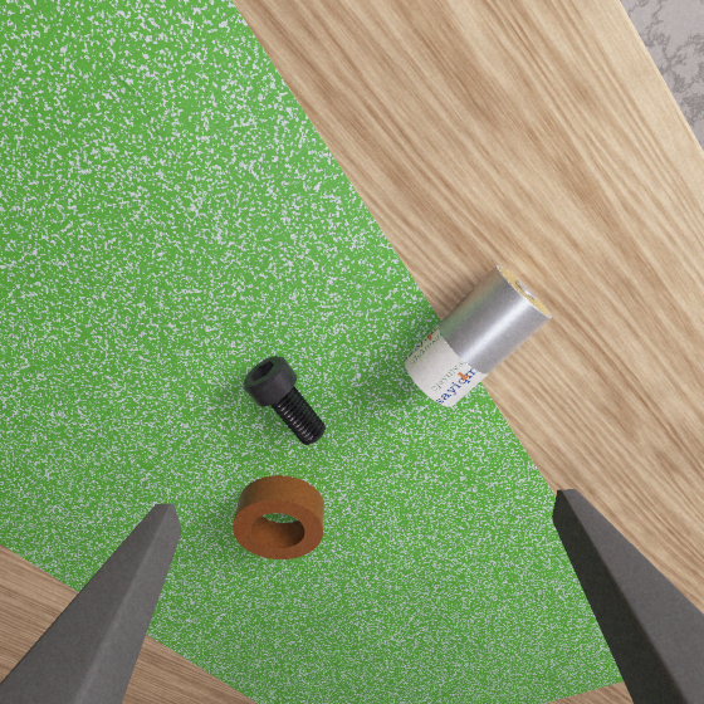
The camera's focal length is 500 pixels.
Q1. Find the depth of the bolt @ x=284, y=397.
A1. ~24.7 cm.

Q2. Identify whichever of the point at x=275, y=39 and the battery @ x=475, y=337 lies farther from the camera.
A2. The battery @ x=475, y=337.

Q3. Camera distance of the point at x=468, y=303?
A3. ~21.9 cm.

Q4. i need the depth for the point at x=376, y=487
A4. ~30.7 cm.

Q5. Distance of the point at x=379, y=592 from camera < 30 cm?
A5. Nope.

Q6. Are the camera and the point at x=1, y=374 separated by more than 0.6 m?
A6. Nope.

